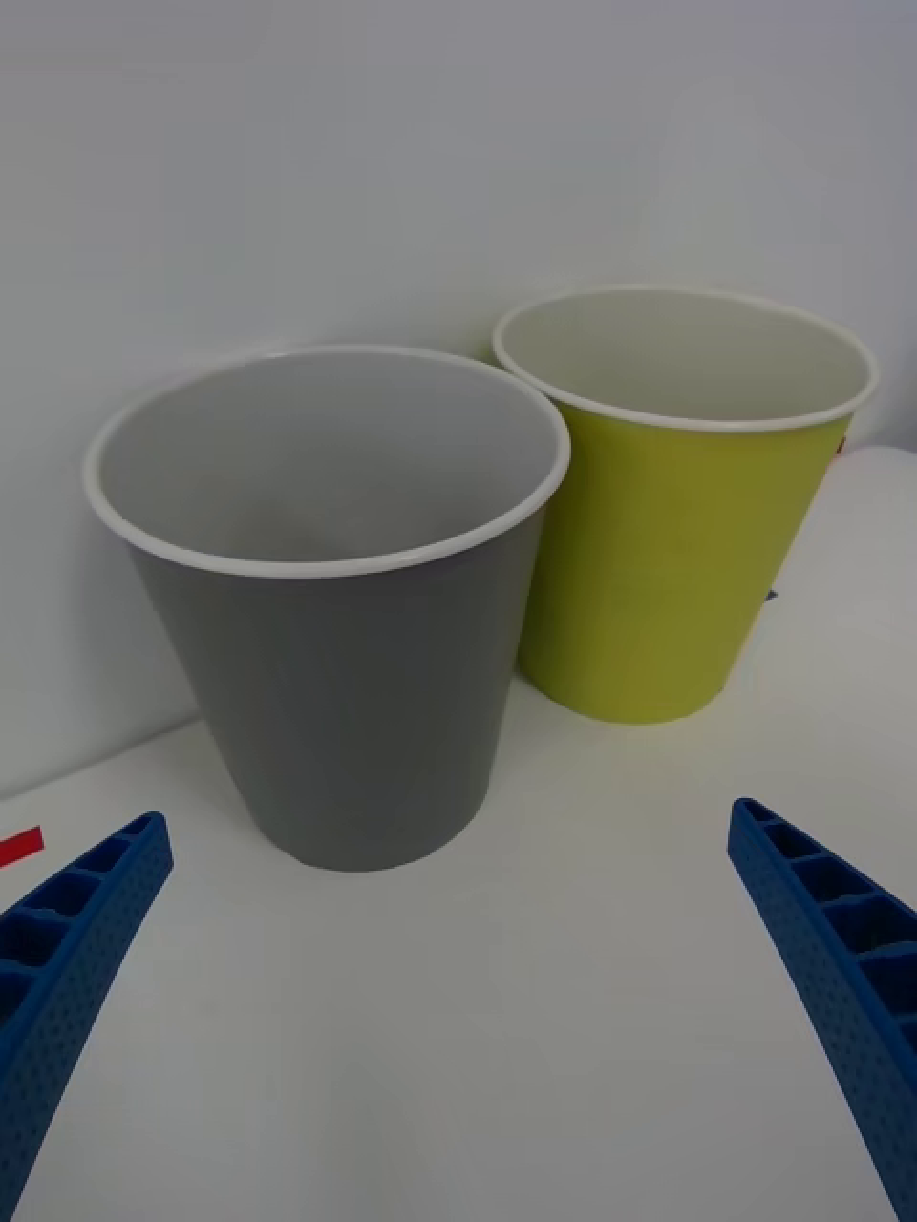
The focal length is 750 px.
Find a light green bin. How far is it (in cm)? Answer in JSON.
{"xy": [661, 556], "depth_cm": 40.2}
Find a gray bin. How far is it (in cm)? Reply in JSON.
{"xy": [363, 669], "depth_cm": 30.0}
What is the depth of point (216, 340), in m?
0.38
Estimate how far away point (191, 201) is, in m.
0.34
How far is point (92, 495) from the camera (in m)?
0.29
